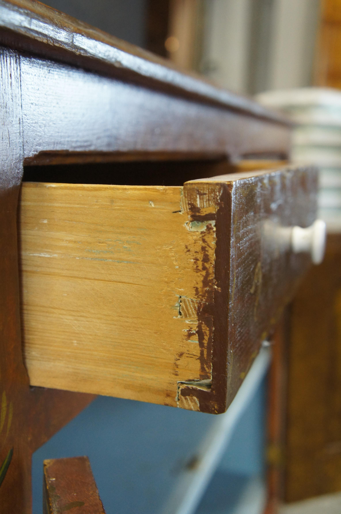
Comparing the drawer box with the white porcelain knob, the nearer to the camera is the drawer box.
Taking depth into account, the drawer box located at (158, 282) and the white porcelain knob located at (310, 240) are 201 millimetres apart.
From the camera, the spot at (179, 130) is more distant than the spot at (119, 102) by 110 millimetres.
